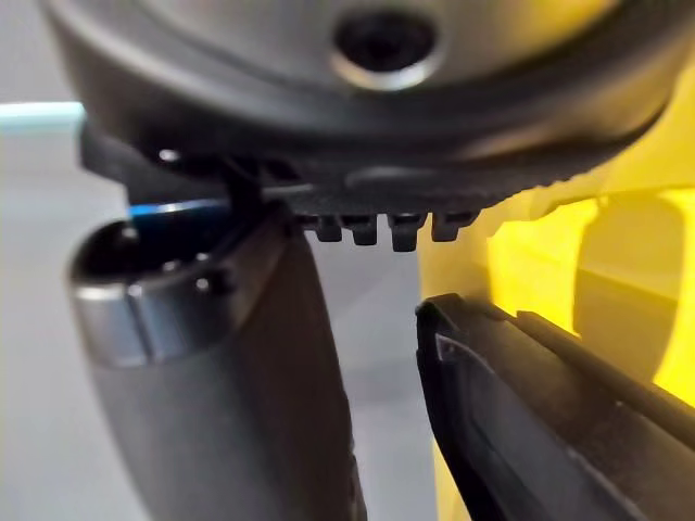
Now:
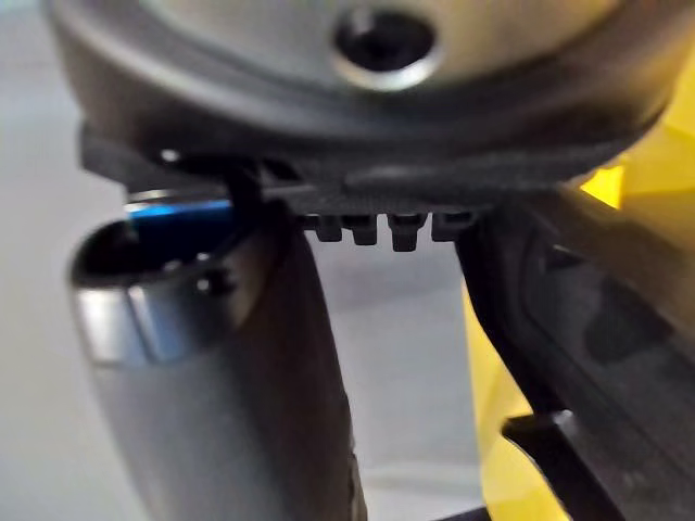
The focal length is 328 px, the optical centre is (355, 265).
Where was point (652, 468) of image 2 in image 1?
out of view
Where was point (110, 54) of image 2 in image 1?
on the gripper
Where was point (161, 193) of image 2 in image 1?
moved
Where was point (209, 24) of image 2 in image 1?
on the gripper
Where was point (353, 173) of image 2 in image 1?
on the gripper
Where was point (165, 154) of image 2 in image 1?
on the gripper
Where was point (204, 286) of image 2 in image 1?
on the gripper
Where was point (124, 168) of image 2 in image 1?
on the gripper
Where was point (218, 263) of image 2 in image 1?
on the gripper
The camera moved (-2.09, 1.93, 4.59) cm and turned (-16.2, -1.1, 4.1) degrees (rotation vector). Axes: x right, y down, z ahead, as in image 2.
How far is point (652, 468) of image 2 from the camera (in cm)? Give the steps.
Match in image 1: out of view, so can't triangulate
Depth ≈ 7.6 cm
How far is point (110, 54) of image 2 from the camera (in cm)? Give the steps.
Match in image 1: it moves with the camera, so can't triangulate
Depth ≈ 4.8 cm
